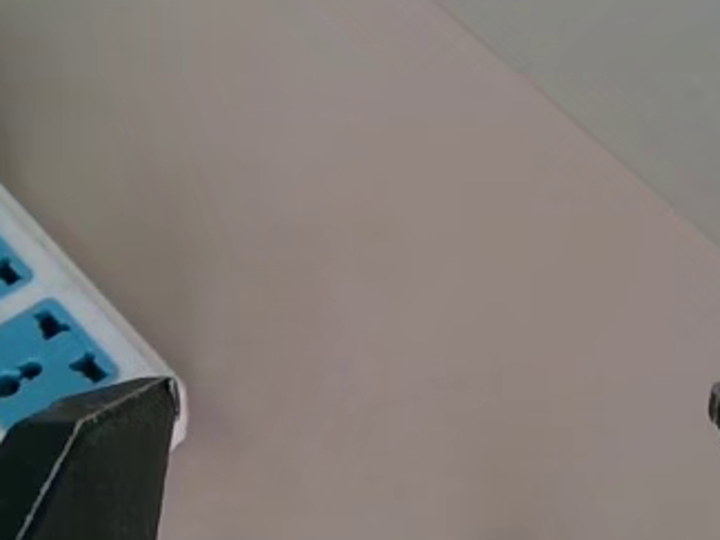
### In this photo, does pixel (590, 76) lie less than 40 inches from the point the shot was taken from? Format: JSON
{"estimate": true}

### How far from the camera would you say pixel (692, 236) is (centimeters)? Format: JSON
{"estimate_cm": 37.1}

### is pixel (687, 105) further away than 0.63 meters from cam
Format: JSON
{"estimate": false}

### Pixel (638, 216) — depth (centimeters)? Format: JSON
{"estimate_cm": 37.3}

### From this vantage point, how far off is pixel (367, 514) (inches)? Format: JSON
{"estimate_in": 10.8}

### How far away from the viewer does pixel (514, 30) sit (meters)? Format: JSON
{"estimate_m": 0.422}

